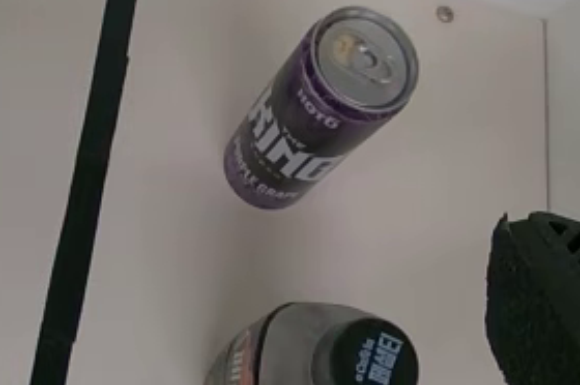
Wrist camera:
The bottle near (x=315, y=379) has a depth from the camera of 0.320 meters.
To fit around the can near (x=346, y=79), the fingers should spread 0.053 meters.
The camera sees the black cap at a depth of 0.317 meters.
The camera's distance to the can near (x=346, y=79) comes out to 0.372 meters.
